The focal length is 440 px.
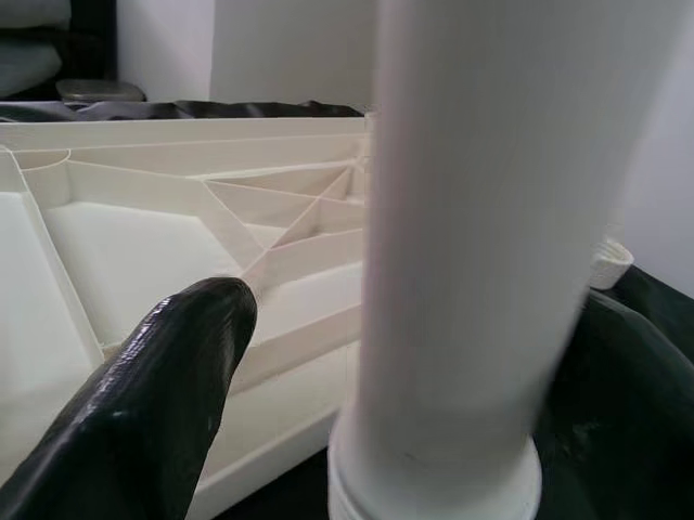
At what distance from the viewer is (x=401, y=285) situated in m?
0.065

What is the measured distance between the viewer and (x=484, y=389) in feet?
0.229

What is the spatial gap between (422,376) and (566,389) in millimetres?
26

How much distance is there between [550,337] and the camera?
7.0cm

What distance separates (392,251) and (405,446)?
0.036m

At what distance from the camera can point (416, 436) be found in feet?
0.246

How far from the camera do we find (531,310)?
64mm

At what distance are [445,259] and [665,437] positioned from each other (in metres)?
0.039

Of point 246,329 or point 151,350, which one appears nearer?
point 151,350

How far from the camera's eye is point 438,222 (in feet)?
0.192

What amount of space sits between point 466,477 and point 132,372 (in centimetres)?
5.8

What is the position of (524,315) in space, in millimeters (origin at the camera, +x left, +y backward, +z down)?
(-26, -64, 9)

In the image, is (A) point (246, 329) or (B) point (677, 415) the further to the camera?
(A) point (246, 329)

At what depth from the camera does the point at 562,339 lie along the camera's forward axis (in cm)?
7.2

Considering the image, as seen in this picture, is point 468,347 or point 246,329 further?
point 246,329

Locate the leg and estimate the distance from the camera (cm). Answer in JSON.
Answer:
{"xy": [477, 249], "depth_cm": 5.8}

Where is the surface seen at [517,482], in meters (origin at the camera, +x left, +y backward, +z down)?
(-0.032, -0.084, 0.043)

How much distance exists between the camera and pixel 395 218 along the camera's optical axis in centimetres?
6.3
